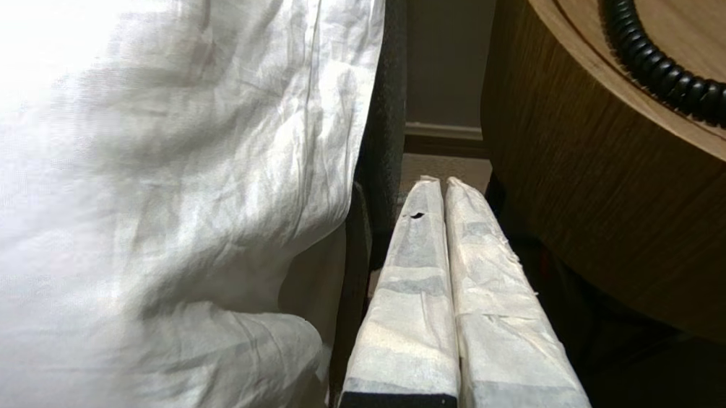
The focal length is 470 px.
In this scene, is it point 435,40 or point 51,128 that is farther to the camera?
point 435,40

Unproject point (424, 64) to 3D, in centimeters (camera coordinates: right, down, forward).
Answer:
(11.6, -26.2, 87.8)

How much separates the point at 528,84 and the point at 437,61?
600 mm

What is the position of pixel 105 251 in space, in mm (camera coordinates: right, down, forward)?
(-89, 17, 167)

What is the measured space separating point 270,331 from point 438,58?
28.44 inches

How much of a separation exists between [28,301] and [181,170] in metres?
0.07

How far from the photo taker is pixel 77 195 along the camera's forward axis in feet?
0.55

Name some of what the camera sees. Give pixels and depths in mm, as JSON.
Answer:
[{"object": "white bedsheet", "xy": [137, 189], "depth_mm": 180}]

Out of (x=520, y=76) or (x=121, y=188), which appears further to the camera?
(x=520, y=76)

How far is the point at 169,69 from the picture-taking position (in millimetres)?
194

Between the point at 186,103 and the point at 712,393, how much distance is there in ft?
2.85

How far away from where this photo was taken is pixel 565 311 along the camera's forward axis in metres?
0.76

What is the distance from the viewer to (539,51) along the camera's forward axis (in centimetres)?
27.1

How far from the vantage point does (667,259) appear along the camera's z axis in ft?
0.90

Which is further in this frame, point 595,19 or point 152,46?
point 595,19

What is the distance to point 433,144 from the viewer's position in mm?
1026

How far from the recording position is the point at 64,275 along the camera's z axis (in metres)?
0.16

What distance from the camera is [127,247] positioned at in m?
0.17
